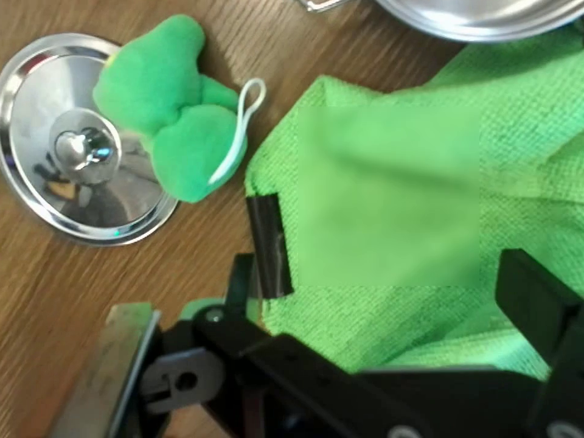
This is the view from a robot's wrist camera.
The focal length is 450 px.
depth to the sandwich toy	Not in frame.
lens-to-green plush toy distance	17.3 cm.
